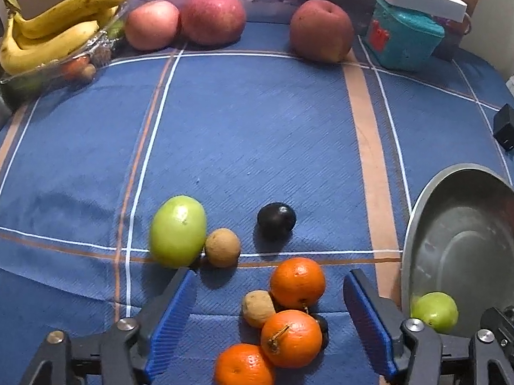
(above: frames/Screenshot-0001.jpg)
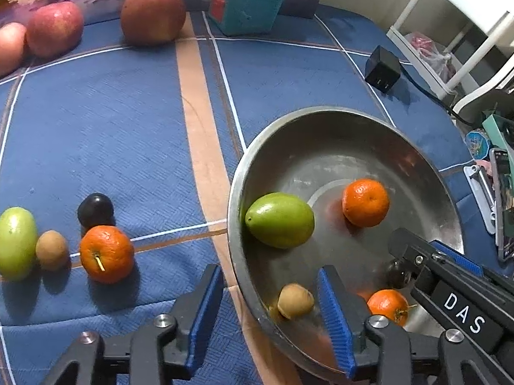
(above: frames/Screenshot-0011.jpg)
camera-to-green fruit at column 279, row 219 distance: 16.0cm
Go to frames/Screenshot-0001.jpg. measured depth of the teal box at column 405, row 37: 23.7cm
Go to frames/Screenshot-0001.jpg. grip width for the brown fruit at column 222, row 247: 2.4cm
